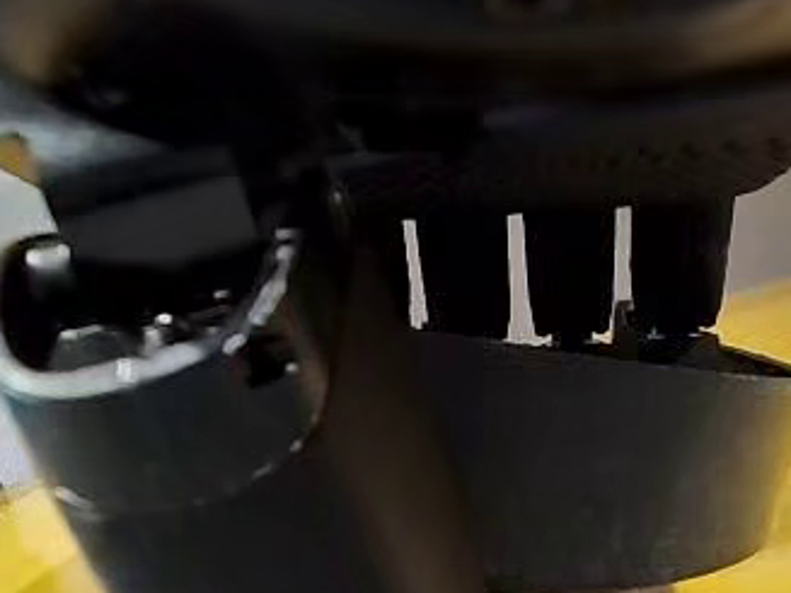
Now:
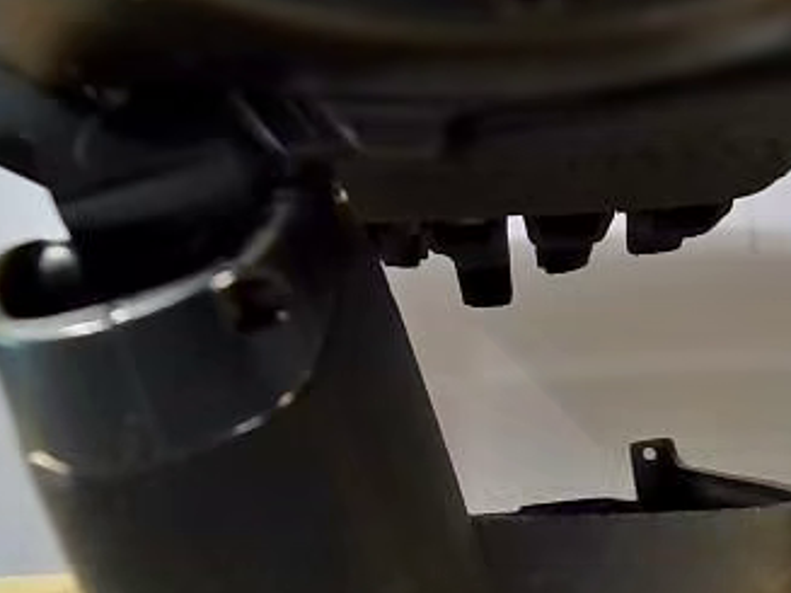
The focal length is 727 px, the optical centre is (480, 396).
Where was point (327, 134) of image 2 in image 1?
on the gripper
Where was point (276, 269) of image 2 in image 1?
on the gripper
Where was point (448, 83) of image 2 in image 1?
on the gripper
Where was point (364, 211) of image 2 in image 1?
on the gripper
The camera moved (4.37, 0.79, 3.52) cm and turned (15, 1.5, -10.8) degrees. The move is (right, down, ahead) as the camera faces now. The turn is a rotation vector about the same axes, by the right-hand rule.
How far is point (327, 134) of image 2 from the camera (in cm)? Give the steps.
Same point in image 1: it moves with the camera, so can't triangulate
Depth by eye ≈ 6.0 cm
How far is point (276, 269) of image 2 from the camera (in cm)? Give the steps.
Same point in image 1: it moves with the camera, so can't triangulate
Depth by eye ≈ 5.5 cm
